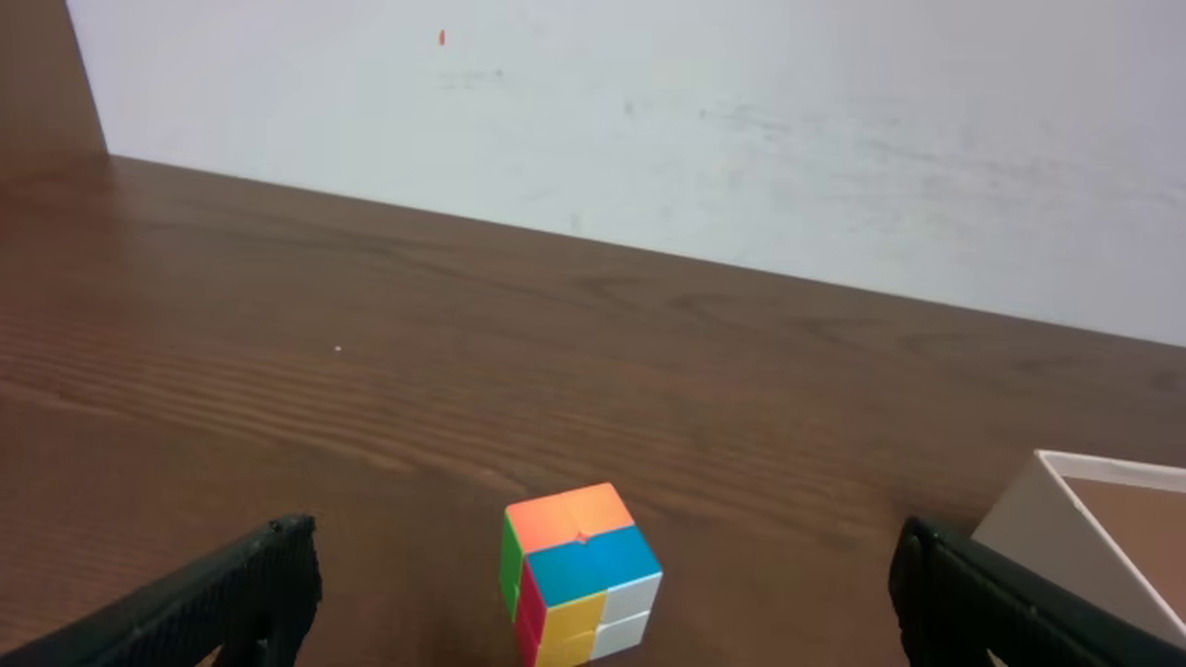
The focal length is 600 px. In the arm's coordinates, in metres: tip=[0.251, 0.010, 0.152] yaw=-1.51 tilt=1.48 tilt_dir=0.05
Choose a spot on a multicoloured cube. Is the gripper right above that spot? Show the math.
Multicoloured cube: pixel (582, 573)
Where the gripper would land: below the picture
Gap right in the picture ≈ 0.014 m
Gap up in the picture ≈ 0.081 m
Picture right, in the arm's axes = (cos(yaw), sin(yaw)) = (cos(-1.51), sin(-1.51)) = (0.061, -0.998)
Picture up, in the arm's axes = (-sin(yaw), cos(yaw)) = (0.998, 0.061)
Move = gap right × picture right + gap up × picture up = 0.014 × (0.061, -0.998) + 0.081 × (0.998, 0.061) = (0.082, -0.009) m
Goal = tip + move = (0.251, 0.010) + (0.082, -0.009) = (0.333, 0.001) m
Length of the move = √(0.082² + (-0.009)²) = 0.082 m
Lined up (within 0.02 m)? 0.082 ≥ 0.02, so no
